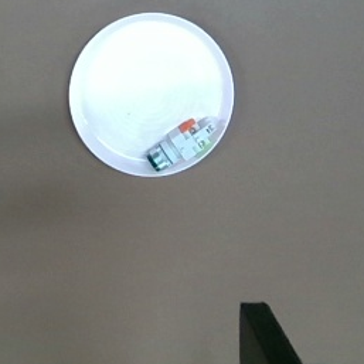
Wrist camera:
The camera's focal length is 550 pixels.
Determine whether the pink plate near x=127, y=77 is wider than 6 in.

yep

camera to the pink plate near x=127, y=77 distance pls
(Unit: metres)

Approximately 0.626 m.

